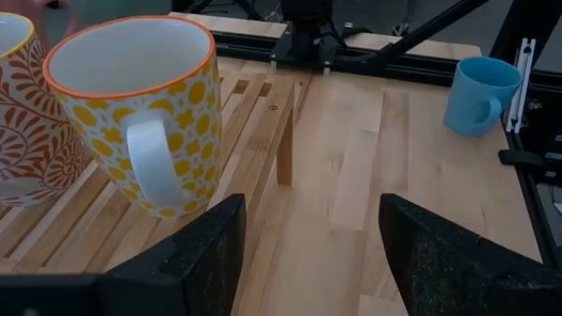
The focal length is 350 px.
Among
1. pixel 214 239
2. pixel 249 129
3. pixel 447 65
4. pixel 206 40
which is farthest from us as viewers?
pixel 447 65

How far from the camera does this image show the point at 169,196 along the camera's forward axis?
178mm

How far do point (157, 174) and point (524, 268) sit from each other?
0.14 meters

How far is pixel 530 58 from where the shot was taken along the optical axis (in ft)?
1.82

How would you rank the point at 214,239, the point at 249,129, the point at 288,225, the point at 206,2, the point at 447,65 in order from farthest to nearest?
1. the point at 206,2
2. the point at 447,65
3. the point at 288,225
4. the point at 249,129
5. the point at 214,239

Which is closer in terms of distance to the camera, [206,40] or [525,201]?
[206,40]

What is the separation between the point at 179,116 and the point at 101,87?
0.06m

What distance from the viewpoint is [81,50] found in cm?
18.9

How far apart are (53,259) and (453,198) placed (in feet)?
1.45

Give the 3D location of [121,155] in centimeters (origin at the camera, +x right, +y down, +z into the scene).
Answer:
(-8.2, -0.1, 17.7)

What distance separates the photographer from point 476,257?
0.07 m

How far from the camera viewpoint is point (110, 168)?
19.1cm

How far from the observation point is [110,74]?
0.20 m

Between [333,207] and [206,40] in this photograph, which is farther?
[333,207]

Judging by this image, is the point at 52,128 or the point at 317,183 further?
the point at 317,183

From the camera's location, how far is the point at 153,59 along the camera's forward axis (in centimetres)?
20.7

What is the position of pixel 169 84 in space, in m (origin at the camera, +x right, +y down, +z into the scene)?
(-0.051, -0.033, 0.156)

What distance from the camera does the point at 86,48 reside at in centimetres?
19.1

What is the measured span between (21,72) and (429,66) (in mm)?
649

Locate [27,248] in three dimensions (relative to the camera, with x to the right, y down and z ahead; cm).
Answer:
(-16.3, 5.8, 22.2)

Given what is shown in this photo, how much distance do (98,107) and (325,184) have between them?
13.83 inches

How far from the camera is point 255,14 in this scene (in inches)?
107.04

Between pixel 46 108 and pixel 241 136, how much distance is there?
13.7 cm
